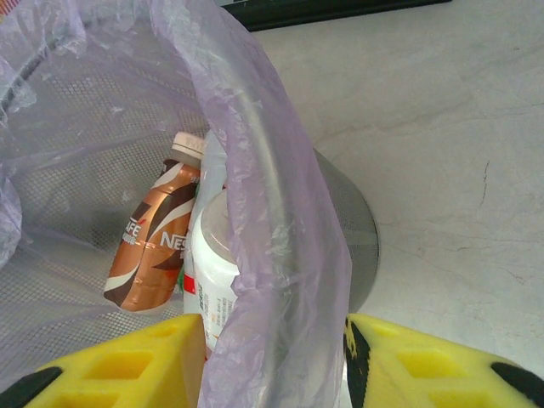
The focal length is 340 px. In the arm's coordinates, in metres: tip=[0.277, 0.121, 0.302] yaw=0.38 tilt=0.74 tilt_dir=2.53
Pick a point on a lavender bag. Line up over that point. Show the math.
Lavender bag: pixel (280, 255)
Going straight down, the gripper lands at: (296, 320)
Error right in the image ≈ -0.003 m
Error up in the image ≈ 0.020 m
Image right, in the arm's axes = (cos(yaw), sin(yaw)) = (cos(0.38), sin(0.38)) = (0.929, 0.371)
Image up, in the arm's axes = (-sin(yaw), cos(yaw)) = (-0.371, 0.929)
Move = error right × image right + error up × image up = -0.003 × (0.929, 0.371) + 0.020 × (-0.371, 0.929) = (-0.010, 0.017) m
New position = tip + move = (0.277, 0.121) + (-0.010, 0.017) = (0.267, 0.138) m
Length of the move = √((-0.010)² + 0.017²) = 0.01972 m
Already lined up (within 0.02 m)? 0.01972 < 0.02, so yes
